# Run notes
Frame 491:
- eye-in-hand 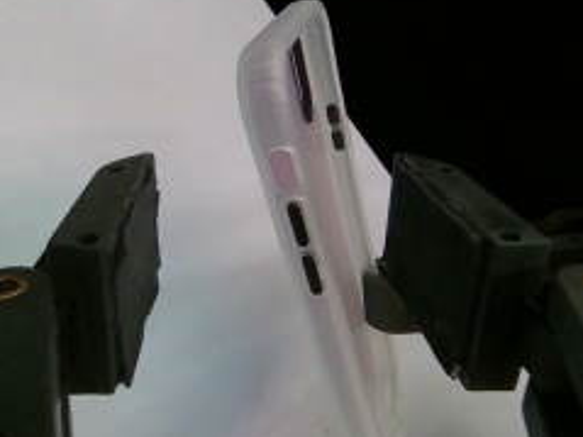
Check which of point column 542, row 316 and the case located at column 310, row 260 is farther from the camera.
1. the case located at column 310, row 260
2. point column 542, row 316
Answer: 1.
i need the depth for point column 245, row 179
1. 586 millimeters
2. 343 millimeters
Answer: 2.
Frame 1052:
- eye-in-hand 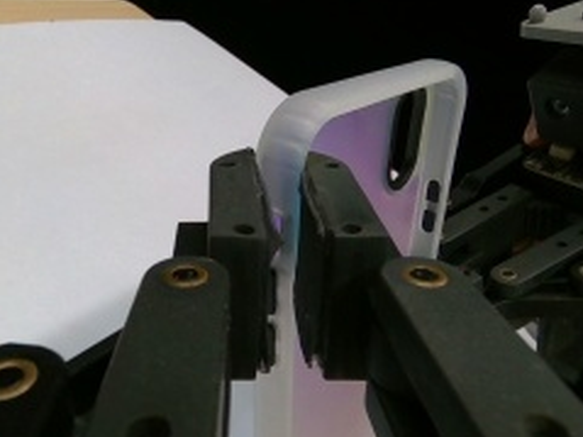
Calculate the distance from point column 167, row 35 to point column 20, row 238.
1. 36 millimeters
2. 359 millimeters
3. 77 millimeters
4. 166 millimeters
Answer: 2.
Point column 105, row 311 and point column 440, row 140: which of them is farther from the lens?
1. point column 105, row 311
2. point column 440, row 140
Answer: 1.
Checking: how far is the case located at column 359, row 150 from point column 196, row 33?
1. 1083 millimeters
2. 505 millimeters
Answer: 2.
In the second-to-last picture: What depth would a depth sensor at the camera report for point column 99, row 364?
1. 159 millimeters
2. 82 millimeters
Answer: 2.
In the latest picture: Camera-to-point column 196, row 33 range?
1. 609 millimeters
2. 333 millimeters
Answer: 1.
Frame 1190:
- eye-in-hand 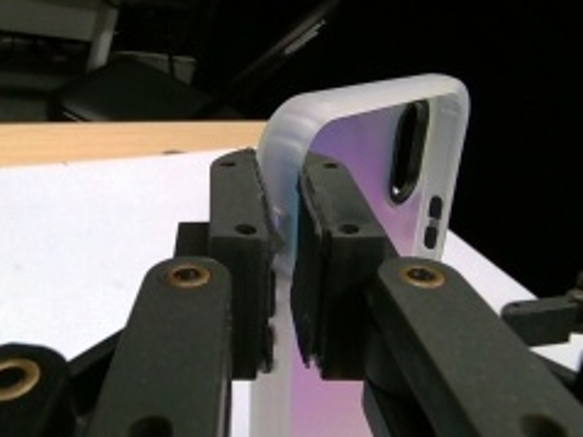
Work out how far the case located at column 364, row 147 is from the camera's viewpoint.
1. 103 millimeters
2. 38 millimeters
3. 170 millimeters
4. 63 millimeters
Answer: 3.
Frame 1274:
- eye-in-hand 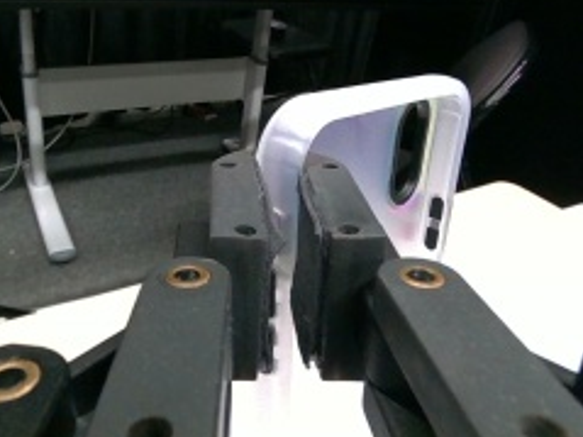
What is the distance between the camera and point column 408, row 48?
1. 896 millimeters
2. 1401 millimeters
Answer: 2.
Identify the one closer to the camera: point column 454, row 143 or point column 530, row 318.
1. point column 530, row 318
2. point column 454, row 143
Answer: 2.
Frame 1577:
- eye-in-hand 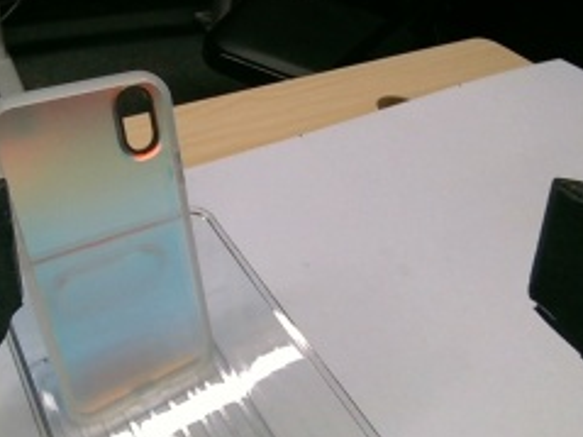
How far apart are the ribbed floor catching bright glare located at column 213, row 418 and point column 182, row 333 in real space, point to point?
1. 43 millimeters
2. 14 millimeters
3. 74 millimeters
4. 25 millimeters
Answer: 1.
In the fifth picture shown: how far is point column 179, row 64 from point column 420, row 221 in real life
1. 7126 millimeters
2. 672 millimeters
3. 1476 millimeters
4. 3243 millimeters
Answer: 3.
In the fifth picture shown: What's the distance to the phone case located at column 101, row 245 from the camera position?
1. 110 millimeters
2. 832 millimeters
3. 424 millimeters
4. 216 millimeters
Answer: 4.
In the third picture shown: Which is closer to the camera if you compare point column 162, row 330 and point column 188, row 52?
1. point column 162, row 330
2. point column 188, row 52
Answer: 1.
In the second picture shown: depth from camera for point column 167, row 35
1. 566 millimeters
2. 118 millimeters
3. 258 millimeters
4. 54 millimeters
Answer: 1.
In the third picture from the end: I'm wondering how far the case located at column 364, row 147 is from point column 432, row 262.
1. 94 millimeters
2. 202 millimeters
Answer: 1.
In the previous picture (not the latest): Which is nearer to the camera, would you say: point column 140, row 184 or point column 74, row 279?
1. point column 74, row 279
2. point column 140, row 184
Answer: 1.
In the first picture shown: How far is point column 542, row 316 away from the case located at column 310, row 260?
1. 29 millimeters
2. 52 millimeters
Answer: 2.
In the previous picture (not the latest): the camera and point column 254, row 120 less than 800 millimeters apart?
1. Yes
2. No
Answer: 2.
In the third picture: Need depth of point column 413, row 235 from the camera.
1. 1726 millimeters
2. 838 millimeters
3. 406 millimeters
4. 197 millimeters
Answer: 4.
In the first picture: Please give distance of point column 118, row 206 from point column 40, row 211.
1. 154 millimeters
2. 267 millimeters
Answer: 1.
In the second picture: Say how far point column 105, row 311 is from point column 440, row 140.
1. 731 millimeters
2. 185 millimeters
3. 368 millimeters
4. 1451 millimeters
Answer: 2.
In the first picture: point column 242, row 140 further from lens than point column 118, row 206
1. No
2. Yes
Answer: 2.
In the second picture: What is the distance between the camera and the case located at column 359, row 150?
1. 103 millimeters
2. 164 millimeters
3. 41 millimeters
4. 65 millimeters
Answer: 2.
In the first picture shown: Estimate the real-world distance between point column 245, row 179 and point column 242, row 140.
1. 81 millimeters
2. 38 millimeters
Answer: 2.
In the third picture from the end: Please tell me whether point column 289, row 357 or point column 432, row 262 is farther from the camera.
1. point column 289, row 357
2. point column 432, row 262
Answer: 1.
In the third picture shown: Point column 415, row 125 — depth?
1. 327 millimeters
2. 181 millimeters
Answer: 2.
